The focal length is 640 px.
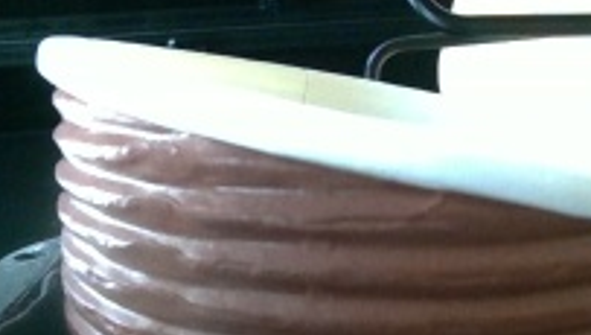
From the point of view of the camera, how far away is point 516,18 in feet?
0.588

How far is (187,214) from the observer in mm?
54

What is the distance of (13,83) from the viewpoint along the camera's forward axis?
4.767ft

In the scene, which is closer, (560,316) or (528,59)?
(560,316)

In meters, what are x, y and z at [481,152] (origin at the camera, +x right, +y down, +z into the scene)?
(0.014, -0.001, 0.047)

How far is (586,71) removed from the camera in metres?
0.342

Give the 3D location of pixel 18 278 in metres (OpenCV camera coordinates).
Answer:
(-0.035, 0.014, 0.079)

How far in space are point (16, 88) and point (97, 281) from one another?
151.8 cm

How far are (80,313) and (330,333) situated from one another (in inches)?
1.14

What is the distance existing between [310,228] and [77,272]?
0.091 ft

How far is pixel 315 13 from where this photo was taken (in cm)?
145.4

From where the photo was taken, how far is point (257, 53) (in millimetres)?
1474

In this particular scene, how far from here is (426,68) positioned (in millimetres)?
1434

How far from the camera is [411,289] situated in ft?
0.162

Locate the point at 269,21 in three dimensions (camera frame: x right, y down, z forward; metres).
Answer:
(-0.056, -0.318, 1.437)

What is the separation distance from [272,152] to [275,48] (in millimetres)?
1443

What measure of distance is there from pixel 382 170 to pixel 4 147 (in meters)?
1.435

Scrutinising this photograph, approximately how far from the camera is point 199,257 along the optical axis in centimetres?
5.4

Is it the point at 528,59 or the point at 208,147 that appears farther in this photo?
the point at 528,59

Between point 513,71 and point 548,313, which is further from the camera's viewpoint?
point 513,71
